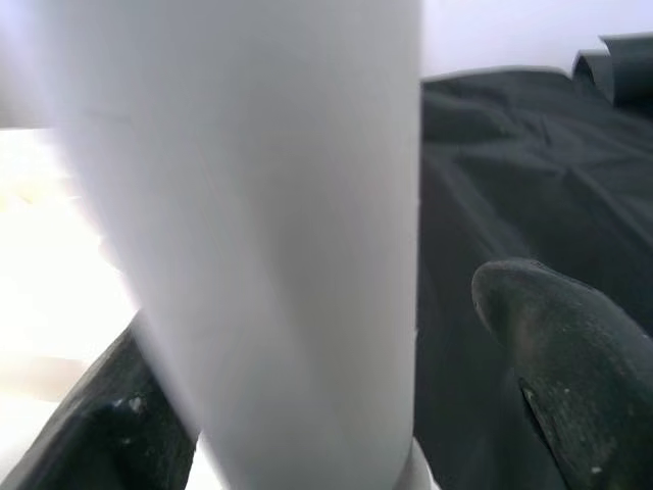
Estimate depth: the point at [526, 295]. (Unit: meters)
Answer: The camera is 0.08m from the point at [526, 295].
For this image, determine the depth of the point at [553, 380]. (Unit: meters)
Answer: Estimated at 0.07m.
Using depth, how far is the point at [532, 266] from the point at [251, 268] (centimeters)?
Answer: Around 6cm, point to point.
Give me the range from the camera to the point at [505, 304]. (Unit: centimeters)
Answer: I'd say 8cm.
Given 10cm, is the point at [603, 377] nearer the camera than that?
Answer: Yes.
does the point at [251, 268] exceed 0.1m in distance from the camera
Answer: No.
